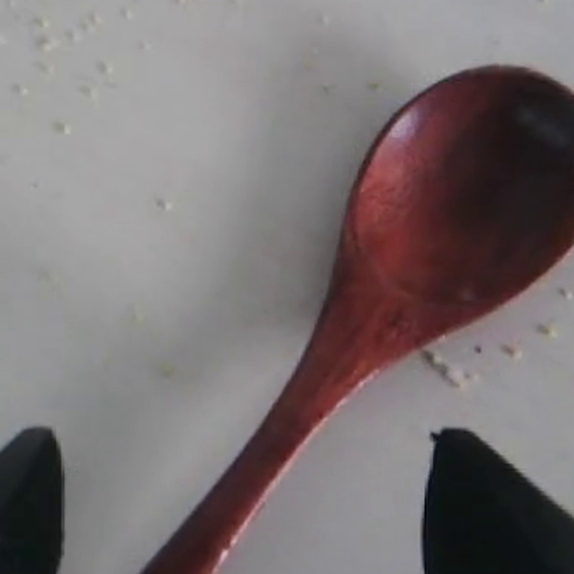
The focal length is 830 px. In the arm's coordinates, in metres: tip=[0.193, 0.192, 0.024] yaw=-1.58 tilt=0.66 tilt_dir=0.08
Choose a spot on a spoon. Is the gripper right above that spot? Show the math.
Spoon: pixel (479, 182)
Where the gripper would land: (255, 493)
Gap right in the picture ~ 0.042 m
Gap up in the picture ~ 0.057 m
Picture right, in the arm's axes = (cos(yaw), sin(yaw)) = (cos(-1.58), sin(-1.58)) = (-0.009, -1.000)
Picture up, in the arm's axes = (-sin(yaw), cos(yaw)) = (1.000, -0.009)
Move = gap right * picture right + gap up * picture up = 0.042 * (-0.009, -1.000) + 0.057 * (1.000, -0.009) = (0.057, -0.043) m
Target = tip + move = (0.193, 0.192) + (0.057, -0.043) = (0.250, 0.149) m
Length of the move = sqrt(0.057**2 + (-0.043)**2) = 0.071 m
Lined up (within 0.02 m)? 0.071 >= 0.02, so no
